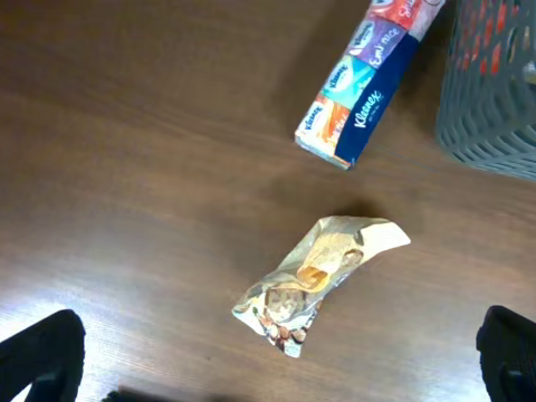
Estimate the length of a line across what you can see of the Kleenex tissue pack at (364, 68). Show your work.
Physical size ~ 6.9 cm
Endpoints: (342, 56), (397, 87)
Size in the image = sqrt((397 - 342)**2 + (87 - 56)**2) = 63 px
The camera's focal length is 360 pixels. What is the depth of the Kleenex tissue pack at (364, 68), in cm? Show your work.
Depth = focal length * physical size / size in the image = 360 * 6.9 / 63 = 39.4 cm
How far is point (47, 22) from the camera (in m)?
0.457
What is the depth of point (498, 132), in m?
0.272
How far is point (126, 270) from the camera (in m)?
0.439
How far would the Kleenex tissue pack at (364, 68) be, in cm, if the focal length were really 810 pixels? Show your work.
Depth = focal length * physical size / size in the image = 810 * 6.9 / 63 = 88.7 cm
